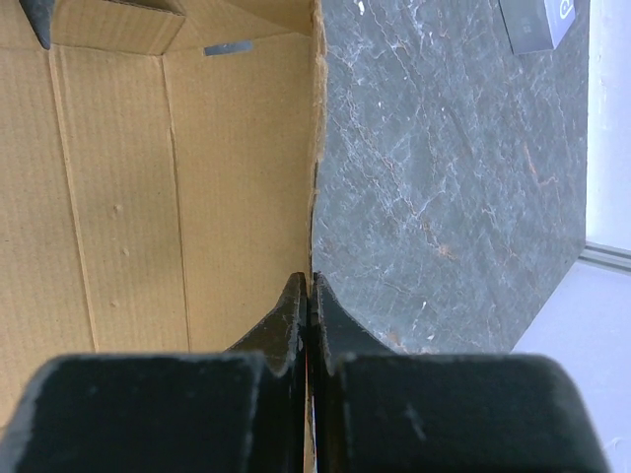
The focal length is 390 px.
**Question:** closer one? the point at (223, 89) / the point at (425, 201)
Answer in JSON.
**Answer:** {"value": "point at (223, 89)"}

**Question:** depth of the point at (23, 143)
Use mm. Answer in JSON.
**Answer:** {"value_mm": 169}

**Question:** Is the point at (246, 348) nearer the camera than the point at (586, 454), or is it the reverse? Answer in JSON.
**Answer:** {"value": "point at (586, 454)"}

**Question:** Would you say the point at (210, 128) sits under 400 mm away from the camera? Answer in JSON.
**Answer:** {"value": true}

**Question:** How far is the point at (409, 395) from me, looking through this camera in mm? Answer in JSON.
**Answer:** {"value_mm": 32}

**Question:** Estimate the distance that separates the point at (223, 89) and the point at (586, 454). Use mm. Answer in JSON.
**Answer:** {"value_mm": 204}

